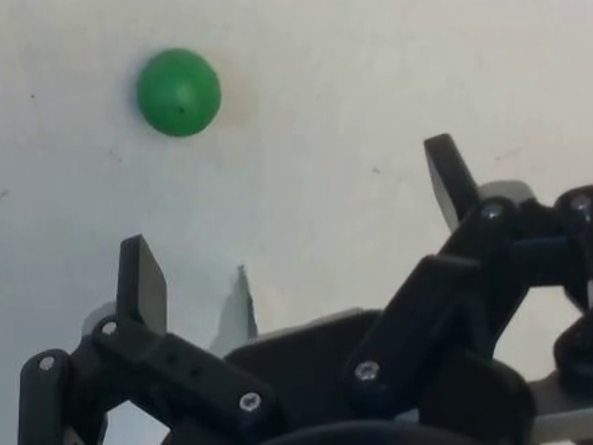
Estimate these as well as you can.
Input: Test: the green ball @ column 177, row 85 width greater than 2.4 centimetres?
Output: Yep
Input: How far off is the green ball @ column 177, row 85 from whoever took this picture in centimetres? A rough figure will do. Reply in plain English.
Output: The camera is 41 centimetres from the green ball @ column 177, row 85.
